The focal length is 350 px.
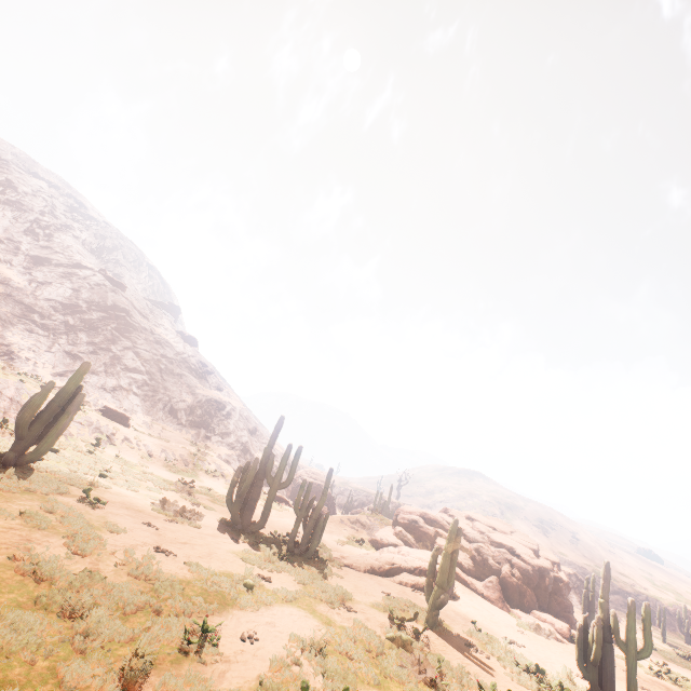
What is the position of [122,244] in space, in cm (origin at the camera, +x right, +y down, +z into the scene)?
(-4800, -2173, 7438)

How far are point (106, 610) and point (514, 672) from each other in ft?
37.5

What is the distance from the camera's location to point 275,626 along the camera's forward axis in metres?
7.69

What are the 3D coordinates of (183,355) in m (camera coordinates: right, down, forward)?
(-25.65, 1.62, 54.53)

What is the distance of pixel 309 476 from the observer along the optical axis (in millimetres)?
49594

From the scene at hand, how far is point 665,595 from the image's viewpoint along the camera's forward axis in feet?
184

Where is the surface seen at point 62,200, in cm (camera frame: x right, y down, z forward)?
(-5522, -2829, 6731)

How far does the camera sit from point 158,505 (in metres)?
14.2

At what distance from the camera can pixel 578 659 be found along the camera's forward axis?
35.4ft

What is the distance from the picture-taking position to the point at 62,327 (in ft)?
133

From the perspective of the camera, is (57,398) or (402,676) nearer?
(402,676)

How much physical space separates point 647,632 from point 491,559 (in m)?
12.6

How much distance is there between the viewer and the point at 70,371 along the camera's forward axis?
35656 mm

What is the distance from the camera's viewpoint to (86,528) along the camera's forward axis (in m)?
8.48

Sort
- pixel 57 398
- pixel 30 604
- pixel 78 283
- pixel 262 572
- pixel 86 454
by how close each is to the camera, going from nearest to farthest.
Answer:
1. pixel 30 604
2. pixel 262 572
3. pixel 57 398
4. pixel 86 454
5. pixel 78 283

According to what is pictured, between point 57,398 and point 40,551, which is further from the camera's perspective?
point 57,398

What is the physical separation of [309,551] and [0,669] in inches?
476

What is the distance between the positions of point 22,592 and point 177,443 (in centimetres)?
3268

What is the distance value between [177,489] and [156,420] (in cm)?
2312

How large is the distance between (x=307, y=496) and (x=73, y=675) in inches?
461

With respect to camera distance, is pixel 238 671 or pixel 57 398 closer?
pixel 238 671

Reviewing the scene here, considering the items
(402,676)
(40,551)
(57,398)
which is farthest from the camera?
(57,398)

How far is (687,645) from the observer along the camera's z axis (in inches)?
1597
